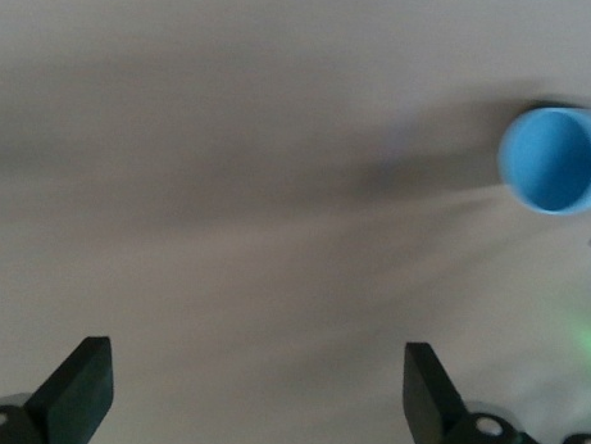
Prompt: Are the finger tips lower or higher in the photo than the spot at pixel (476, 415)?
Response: higher

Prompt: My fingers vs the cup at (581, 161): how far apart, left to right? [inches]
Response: right by 9 in

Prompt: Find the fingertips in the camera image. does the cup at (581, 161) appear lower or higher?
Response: higher

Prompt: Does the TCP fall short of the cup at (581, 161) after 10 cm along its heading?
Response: yes

